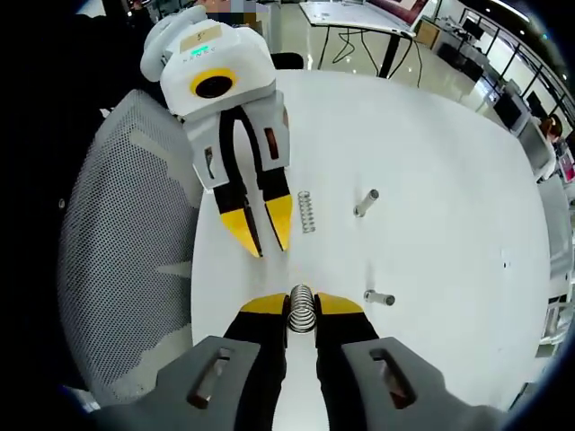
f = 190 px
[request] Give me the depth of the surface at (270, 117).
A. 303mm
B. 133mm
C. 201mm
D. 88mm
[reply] B.
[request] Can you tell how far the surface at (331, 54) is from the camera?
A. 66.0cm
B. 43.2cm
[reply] A.
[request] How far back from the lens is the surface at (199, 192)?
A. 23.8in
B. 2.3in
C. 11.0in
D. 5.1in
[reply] C.
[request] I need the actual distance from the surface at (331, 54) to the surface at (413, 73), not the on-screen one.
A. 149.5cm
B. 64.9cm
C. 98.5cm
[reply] C.
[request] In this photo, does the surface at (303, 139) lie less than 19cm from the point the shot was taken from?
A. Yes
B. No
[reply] B.
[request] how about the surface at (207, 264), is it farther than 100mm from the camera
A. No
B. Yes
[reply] B.
